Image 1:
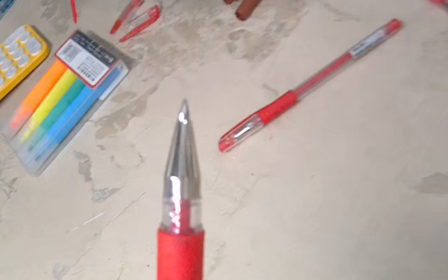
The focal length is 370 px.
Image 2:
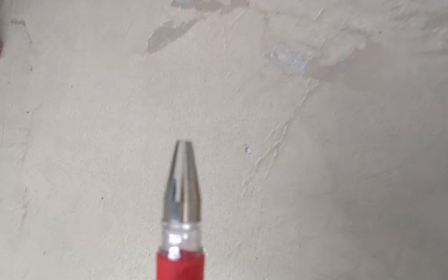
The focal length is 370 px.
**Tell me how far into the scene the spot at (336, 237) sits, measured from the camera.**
Around 0.176 m.

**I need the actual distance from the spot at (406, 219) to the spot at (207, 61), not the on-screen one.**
Roughly 0.124 m in a straight line.

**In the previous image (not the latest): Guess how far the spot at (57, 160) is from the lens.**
I'd say 0.354 m.

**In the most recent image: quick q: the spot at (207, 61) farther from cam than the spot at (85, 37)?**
no

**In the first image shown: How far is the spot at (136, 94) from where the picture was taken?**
The depth is 0.362 m.

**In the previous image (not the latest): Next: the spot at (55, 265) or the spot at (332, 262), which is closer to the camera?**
Going with the spot at (332, 262).

